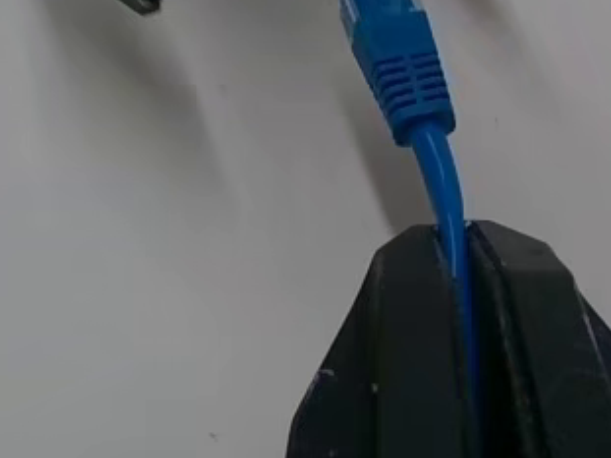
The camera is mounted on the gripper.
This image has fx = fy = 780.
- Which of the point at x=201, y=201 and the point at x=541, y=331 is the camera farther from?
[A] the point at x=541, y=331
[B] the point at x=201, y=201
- [B]
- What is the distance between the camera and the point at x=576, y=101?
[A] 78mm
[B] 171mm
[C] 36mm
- [B]
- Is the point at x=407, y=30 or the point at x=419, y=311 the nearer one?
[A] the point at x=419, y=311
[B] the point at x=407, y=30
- [A]
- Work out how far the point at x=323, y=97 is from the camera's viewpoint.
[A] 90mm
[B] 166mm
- [B]
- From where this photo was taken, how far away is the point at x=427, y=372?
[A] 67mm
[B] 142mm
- [A]
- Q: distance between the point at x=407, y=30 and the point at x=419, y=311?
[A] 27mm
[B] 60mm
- [B]
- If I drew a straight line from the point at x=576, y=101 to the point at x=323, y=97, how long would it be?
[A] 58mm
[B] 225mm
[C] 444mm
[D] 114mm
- [A]
